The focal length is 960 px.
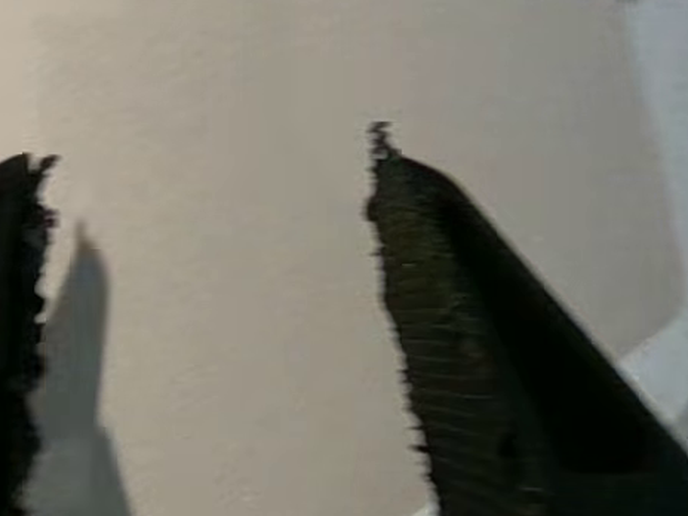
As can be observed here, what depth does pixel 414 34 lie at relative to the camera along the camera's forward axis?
0.304m

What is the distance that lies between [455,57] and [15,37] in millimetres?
148

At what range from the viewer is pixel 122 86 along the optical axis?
241 mm

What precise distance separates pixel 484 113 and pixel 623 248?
8.8 cm

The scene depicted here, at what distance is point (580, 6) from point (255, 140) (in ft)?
0.465

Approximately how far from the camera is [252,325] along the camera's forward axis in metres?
0.276

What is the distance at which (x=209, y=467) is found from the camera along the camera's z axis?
0.271m

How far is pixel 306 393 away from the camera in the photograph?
29.1 centimetres

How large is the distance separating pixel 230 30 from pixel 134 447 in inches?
4.58

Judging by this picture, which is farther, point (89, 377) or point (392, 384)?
point (392, 384)

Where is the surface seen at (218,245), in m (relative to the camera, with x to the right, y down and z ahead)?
(-0.035, -0.003, 0.265)

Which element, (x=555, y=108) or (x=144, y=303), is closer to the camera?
(x=144, y=303)

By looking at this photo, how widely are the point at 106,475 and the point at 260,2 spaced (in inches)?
5.35

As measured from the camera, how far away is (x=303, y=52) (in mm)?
278

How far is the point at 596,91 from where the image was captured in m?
0.361

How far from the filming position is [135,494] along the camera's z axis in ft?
0.839

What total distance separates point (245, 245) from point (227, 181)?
0.75 inches

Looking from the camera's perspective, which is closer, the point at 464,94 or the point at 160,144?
the point at 160,144

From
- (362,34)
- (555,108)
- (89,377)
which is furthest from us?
(555,108)

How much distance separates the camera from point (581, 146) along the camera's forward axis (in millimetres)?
359

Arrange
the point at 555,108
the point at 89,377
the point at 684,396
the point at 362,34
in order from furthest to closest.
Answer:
the point at 684,396
the point at 555,108
the point at 362,34
the point at 89,377

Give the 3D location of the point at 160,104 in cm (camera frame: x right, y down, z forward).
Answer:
(-4.8, -4.1, 24.9)

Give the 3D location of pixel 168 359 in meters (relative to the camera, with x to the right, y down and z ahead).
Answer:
(-0.048, 0.028, 0.258)
